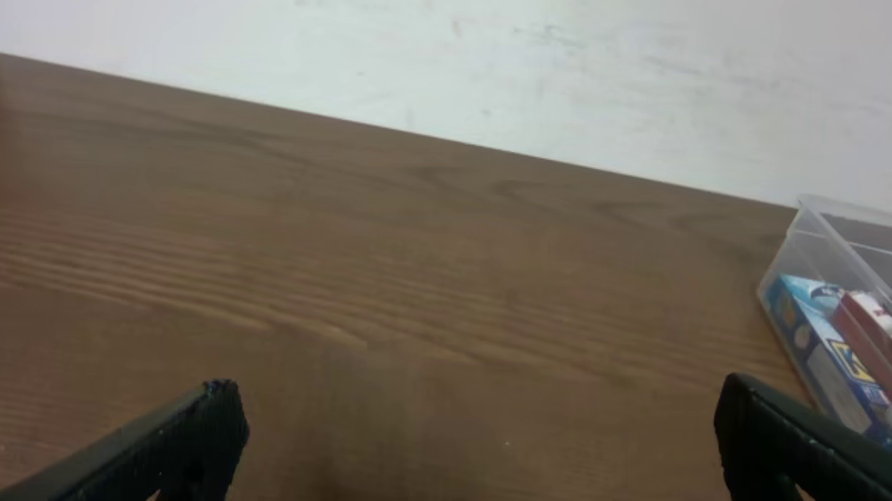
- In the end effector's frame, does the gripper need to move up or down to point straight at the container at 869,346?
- Down.
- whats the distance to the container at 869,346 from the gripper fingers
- 37.1 centimetres.
